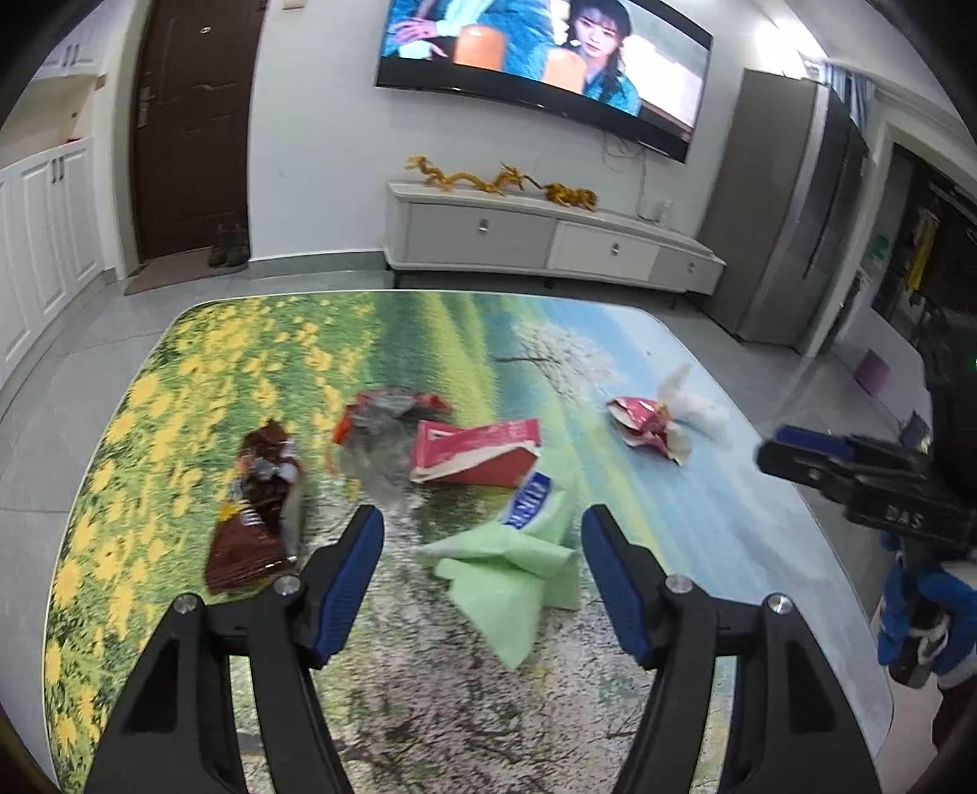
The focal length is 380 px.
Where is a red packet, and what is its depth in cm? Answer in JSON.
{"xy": [500, 453], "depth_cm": 19.3}
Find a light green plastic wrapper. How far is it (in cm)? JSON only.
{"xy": [507, 569], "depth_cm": 14.7}
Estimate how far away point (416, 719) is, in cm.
11.5
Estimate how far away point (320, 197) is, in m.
1.236
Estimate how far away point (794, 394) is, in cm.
148.7
